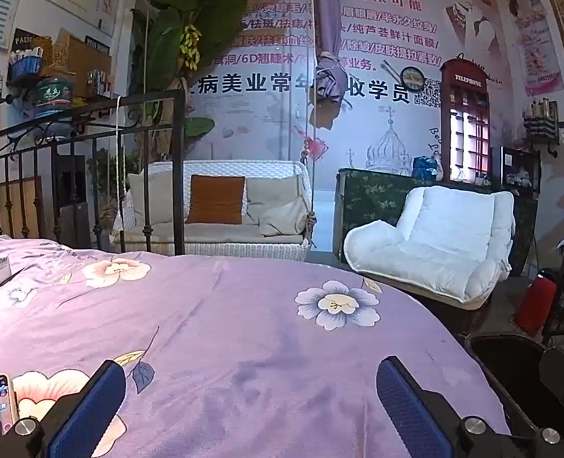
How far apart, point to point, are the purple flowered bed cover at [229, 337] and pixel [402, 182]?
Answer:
~2.19 meters
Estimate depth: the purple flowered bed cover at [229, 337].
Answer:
~0.38 meters
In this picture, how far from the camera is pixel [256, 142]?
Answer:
~2.69 meters
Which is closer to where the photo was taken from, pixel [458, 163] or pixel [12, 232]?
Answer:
Pixel [12, 232]
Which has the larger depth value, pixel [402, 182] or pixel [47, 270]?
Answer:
Pixel [402, 182]
